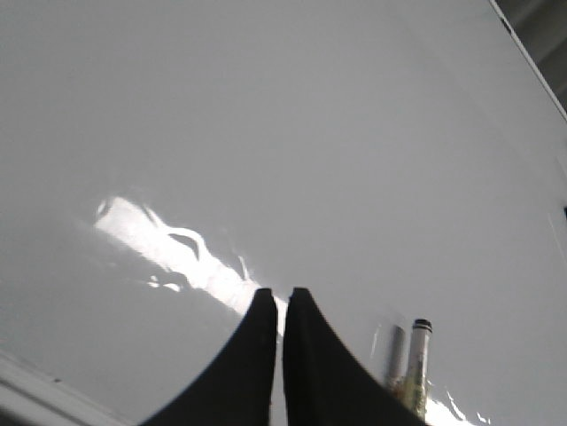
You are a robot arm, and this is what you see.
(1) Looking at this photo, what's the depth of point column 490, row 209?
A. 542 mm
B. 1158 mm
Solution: A
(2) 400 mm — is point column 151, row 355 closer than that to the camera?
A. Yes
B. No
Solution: A
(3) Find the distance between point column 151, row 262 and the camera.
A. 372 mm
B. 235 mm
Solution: B
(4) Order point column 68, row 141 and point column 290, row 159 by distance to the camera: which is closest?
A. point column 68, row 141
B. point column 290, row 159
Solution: A
